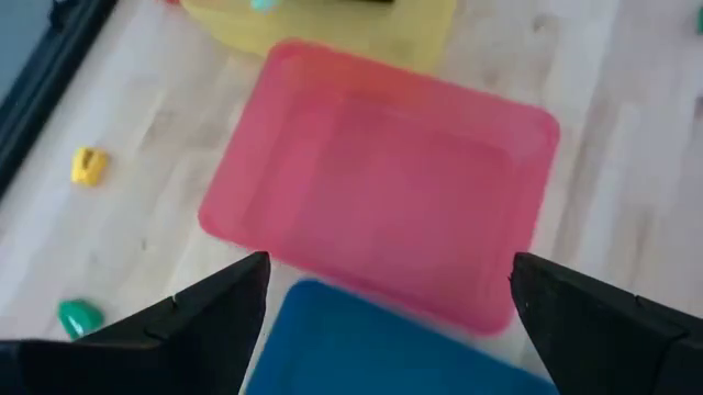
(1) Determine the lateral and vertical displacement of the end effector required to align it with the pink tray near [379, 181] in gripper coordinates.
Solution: right by 14 mm / down by 46 mm
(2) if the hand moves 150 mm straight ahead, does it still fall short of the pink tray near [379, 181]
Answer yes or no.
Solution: yes
